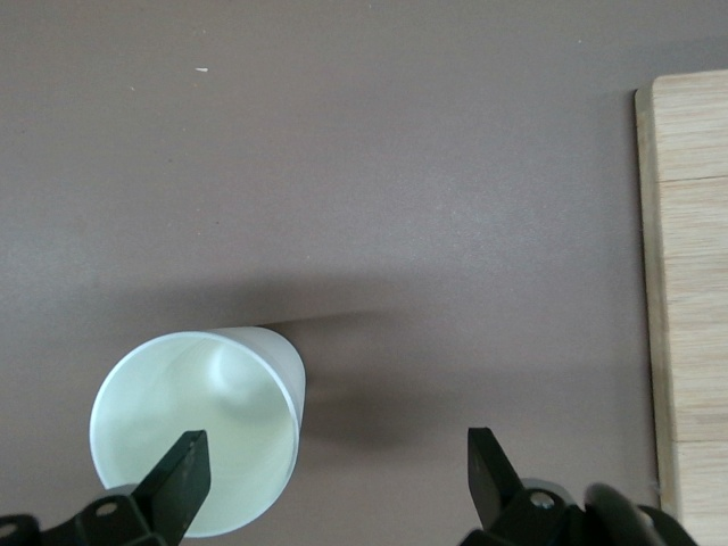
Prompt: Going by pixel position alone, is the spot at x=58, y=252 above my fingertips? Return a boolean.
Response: True.

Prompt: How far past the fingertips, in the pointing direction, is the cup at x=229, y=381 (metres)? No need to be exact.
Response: 0.07 metres forward.

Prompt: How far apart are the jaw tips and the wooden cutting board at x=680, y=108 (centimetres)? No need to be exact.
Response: 22 centimetres away.

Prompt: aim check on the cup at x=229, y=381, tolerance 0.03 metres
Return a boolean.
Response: false

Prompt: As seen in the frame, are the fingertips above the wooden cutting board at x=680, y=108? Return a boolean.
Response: False.

